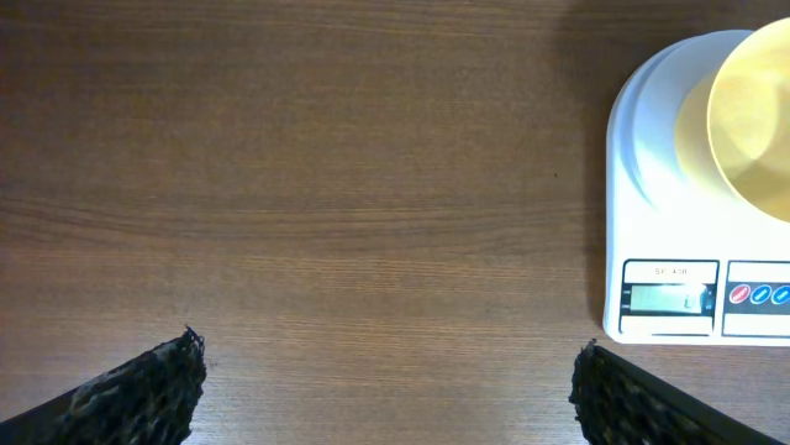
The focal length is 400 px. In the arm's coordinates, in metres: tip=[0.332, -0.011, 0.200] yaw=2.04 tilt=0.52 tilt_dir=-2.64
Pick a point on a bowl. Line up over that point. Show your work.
Bowl: pixel (756, 118)
Going straight down, the gripper lands at: (399, 284)
Gap right in the picture: about 0.237 m
Gap up in the picture: about 0.115 m
Picture right, in the arm's axes = (cos(yaw), sin(yaw)) = (cos(2.04), sin(2.04)) = (-0.452, 0.892)
Picture up, in the arm's axes = (-sin(yaw), cos(yaw)) = (-0.892, -0.452)
Move = gap right * picture right + gap up * picture up = 0.237 * (-0.452, 0.892) + 0.115 * (-0.892, -0.452) = (-0.210, 0.159) m
New position = tip + move = (0.332, -0.011) + (-0.210, 0.159) = (0.122, 0.148) m
Length of the move = sqrt((-0.210)^2 + 0.159^2) = 0.263 m
Already lined up (within 0.02 m)? 0.263 >= 0.02, so no
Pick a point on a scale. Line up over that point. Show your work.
Scale: pixel (661, 210)
Going straight down, the gripper lands at: (399, 284)
Gap right in the picture: about 0.184 m
Gap up in the picture: about 0.055 m
Picture right, in the arm's axes = (cos(yaw), sin(yaw)) = (cos(2.04), sin(2.04)) = (-0.452, 0.892)
Picture up, in the arm's axes = (-sin(yaw), cos(yaw)) = (-0.892, -0.452)
Move = gap right * picture right + gap up * picture up = 0.184 * (-0.452, 0.892) + 0.055 * (-0.892, -0.452) = (-0.132, 0.139) m
New position = tip + move = (0.332, -0.011) + (-0.132, 0.139) = (0.200, 0.128) m
Length of the move = sqrt((-0.132)^2 + 0.139^2) = 0.192 m
Already lined up (within 0.02 m)? 0.192 >= 0.02, so no
